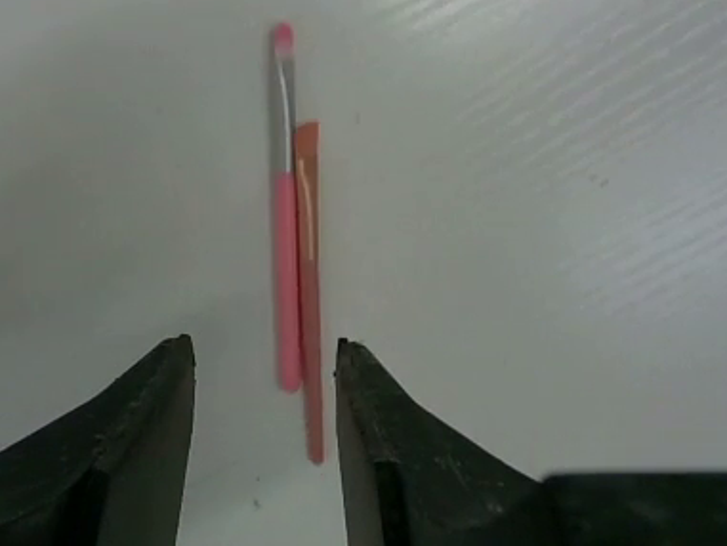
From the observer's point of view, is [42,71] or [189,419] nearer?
[189,419]

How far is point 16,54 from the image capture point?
19.2 cm

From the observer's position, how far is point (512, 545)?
4.4 cm

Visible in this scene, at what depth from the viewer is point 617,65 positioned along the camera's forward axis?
0.205m

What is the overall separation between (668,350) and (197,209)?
146mm

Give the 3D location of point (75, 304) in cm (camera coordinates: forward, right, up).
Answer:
(21.4, -8.5, -0.9)

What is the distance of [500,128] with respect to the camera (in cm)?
20.8

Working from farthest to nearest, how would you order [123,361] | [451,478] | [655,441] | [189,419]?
1. [655,441]
2. [123,361]
3. [189,419]
4. [451,478]

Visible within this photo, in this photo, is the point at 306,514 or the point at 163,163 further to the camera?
the point at 306,514

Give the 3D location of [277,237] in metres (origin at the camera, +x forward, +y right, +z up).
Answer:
(0.212, -0.025, 0.010)

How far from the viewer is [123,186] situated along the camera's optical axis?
20.5cm

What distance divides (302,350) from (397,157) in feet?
0.211

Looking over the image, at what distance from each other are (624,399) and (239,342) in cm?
11.9

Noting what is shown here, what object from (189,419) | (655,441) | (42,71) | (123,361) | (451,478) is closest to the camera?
(451,478)

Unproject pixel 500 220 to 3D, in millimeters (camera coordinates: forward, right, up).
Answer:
(216, 39, 15)

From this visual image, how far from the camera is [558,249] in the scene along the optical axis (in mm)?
220

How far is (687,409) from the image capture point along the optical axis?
0.783 feet

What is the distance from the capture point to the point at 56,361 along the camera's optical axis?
0.719ft

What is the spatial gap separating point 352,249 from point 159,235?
0.181 ft

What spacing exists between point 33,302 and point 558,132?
0.517 ft

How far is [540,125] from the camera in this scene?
208 mm
